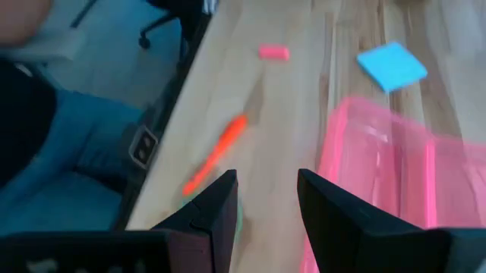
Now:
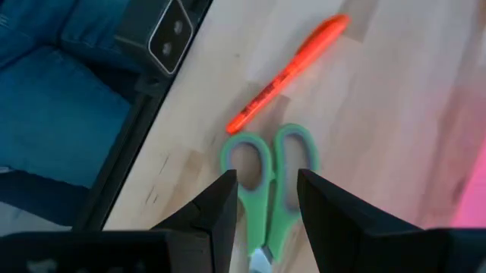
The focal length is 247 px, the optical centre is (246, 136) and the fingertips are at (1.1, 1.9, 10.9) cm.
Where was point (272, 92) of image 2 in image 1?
[207, 164]
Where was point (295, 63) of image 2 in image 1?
[218, 146]
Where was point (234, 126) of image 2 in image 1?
[186, 190]
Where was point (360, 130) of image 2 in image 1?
[264, 177]
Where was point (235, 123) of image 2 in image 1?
[187, 188]
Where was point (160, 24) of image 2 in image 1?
[136, 142]
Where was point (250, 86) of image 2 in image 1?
[194, 165]
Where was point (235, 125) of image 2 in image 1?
[186, 189]
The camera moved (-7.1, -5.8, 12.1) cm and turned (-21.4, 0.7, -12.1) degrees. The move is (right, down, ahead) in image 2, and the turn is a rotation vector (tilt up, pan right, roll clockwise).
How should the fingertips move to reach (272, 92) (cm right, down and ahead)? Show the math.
Match in image 1: (207, 164)
Lens distortion: small
With the camera's turn undone = (207, 164) rotated by (21.4, -0.7, 12.1) degrees = (207, 61)
Shift in x = 207 − 272 = -65 px
Pixels from centre = 207 − 246 = -39 px
Depth = (focal length × move right − pixels from centre × move ahead) ÷ shift = (247 × (-7.1) − (-39) × 12.1) ÷ (-65) = (-1753.7 − (-471.9)) ÷ (-65) = -1281.8 ÷ (-65) = 19.7 cm
Right of the camera = (x − centre x) × depth ÷ focal length = (272 − 246) × 19.7 ÷ 247 = 2.1 cm
Down from the camera = (y − centre y) × depth ÷ focal length = (92 − 136) × 19.7 ÷ 247 = -3.5 cm
From the fingertips = (right, down, depth) − fingertips = (2.1, -3.5, 19.7) − (1.1, 1.9, 10.9) = (1.0, -5.4, 8.8) cm
If I closed now, would that point be between the fingertips? no
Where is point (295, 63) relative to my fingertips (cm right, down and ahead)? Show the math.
Match in image 1: (218, 146)
Lens distortion: small
With the camera's turn undone = (218, 146) rotated by (21.4, -0.7, 12.1) degrees = (222, 44)
Shift in x = 222 − 295 = -73 px
Pixels from centre = 222 − 246 = -24 px
Depth = (focal length × move right − pixels from centre × move ahead) ÷ shift = (247 × (-7.1) − (-24) × 12.1) ÷ (-73) = (-1753.7 − (-290.4)) ÷ (-73) = -1463.3 ÷ (-73) = 20.0 cm
Right of the camera = (x − centre x) × depth ÷ focal length = (295 − 246) × 20.0 ÷ 247 = 4.0 cm
Down from the camera = (y − centre y) × depth ÷ focal length = (63 − 136) × 20.0 ÷ 247 = -5.9 cm
From the fingertips = (right, down, depth) − fingertips = (4.0, -5.9, 20.0) − (1.1, 1.9, 10.9) = (2.9, -7.8, 9.1) cm
If I closed now, would that point be between the fingertips? no
